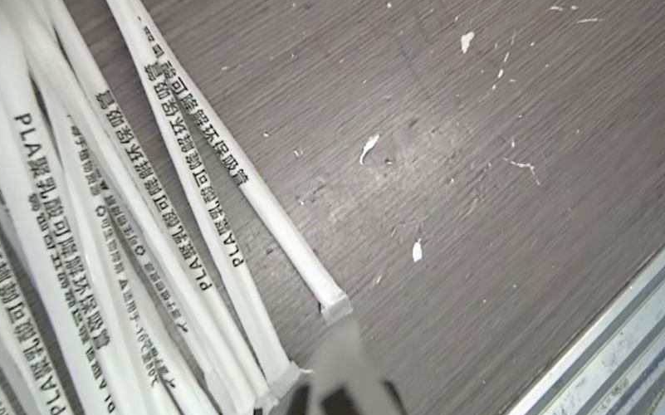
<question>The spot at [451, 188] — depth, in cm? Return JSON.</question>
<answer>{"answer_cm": 29.9}</answer>
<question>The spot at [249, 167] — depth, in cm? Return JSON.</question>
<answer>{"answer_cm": 24.6}</answer>
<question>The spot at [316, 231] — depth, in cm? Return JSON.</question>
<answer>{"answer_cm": 27.1}</answer>
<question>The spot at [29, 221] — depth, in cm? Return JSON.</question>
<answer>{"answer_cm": 20.7}</answer>
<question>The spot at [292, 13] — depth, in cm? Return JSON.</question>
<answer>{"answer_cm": 24.0}</answer>
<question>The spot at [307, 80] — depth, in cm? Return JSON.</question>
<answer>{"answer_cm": 25.1}</answer>
